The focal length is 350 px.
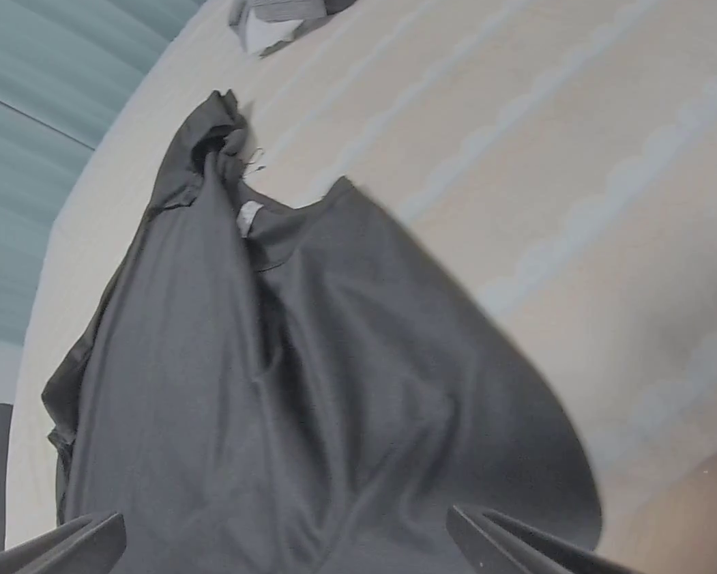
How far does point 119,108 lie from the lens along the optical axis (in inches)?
49.14

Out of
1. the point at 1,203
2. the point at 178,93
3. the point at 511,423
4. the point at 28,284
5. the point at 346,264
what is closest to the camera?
the point at 511,423

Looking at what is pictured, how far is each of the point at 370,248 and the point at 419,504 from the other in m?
0.13

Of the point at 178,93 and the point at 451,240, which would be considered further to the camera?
the point at 178,93

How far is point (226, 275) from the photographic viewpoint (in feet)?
0.80

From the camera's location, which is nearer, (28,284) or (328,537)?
(328,537)

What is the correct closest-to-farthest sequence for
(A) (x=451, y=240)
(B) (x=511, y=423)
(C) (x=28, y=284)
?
(B) (x=511, y=423) → (A) (x=451, y=240) → (C) (x=28, y=284)

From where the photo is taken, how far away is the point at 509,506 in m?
0.12

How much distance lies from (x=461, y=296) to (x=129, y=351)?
1.097 feet

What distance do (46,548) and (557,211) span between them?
0.687 feet

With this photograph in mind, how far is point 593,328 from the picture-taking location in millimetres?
131

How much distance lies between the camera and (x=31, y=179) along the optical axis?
1201 millimetres

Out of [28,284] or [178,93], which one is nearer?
[178,93]

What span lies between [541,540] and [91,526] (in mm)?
107

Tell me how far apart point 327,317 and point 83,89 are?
5.485ft

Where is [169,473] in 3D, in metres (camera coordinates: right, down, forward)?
(-0.139, 0.140, 0.217)

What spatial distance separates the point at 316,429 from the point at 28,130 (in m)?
1.82

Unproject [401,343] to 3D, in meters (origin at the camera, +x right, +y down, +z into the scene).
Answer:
(0.021, 0.027, 0.169)

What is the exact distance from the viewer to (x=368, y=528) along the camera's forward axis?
139 mm

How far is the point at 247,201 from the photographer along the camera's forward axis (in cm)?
28.8

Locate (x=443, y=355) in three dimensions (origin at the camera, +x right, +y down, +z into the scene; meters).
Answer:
(0.038, 0.030, 0.156)

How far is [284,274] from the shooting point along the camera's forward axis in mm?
228

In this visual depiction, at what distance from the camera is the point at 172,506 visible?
0.20m
